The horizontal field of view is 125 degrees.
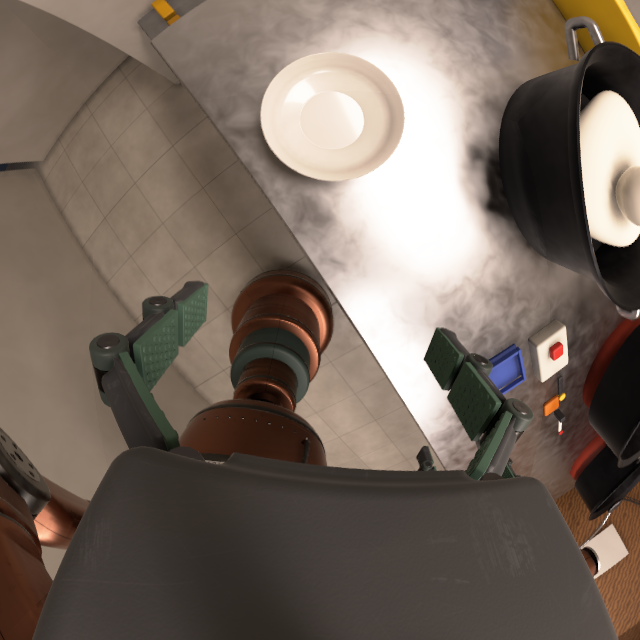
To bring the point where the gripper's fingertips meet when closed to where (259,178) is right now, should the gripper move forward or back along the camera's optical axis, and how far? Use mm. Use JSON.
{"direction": "forward", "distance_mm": 356}

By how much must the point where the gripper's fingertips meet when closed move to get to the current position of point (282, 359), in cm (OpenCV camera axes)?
(-13.0, 13.3, 81.8)

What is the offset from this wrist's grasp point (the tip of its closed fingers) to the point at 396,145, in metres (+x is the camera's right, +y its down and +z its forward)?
(0.136, -0.316, 0.279)

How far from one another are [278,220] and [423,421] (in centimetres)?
110.6

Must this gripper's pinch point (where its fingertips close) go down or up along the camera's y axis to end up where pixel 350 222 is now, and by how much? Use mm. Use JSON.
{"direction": "up", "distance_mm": 200}

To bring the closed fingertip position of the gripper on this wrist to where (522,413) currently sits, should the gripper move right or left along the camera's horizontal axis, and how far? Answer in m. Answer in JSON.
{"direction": "right", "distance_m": 0.084}

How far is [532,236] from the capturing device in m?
0.529

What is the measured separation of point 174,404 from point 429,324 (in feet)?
4.994

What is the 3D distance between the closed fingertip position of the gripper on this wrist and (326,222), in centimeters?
44.5

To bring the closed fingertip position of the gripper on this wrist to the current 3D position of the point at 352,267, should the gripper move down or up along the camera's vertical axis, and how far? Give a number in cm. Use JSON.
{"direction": "up", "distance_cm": 11.3}

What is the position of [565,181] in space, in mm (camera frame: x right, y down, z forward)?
(412, -233, 329)

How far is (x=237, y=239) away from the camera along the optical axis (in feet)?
4.626

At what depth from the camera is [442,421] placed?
80.9 cm

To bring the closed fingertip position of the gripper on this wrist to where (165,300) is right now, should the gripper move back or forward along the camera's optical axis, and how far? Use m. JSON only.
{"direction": "back", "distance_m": 0.046}

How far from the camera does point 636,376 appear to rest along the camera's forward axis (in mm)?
522

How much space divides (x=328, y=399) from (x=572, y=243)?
1.648 m

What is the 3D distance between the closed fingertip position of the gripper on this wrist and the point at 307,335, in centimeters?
95.1

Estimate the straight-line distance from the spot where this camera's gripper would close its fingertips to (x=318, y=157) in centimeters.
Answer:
45.3

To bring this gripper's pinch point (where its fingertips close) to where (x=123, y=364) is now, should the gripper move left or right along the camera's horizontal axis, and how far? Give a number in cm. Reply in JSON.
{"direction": "left", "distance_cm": 6.7}

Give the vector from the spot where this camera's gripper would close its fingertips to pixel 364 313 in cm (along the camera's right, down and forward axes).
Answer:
(9.8, -1.7, 48.3)
